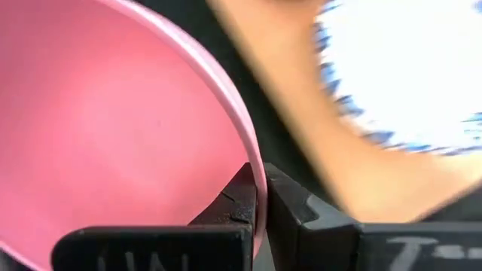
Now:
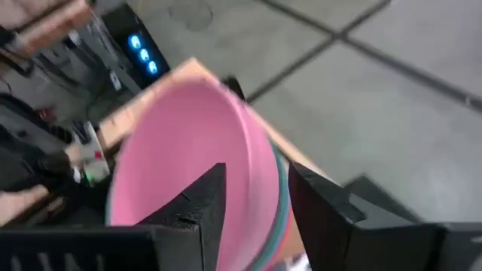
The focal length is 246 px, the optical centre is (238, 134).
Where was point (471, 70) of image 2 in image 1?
out of view
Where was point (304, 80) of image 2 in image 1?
out of view
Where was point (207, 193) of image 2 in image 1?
on the gripper
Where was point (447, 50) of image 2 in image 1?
out of view
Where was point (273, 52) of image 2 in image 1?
out of view
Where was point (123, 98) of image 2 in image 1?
out of view
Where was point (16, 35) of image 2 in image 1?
out of view
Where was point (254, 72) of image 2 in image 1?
out of view
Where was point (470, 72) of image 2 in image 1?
out of view
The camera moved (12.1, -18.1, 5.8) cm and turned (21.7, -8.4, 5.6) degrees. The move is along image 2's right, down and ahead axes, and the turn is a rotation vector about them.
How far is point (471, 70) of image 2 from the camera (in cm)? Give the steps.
Same point in image 1: out of view, so can't triangulate
Depth ≈ 117.9 cm
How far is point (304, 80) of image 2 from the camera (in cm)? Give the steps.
Same point in image 1: out of view, so can't triangulate
Depth ≈ 145.5 cm
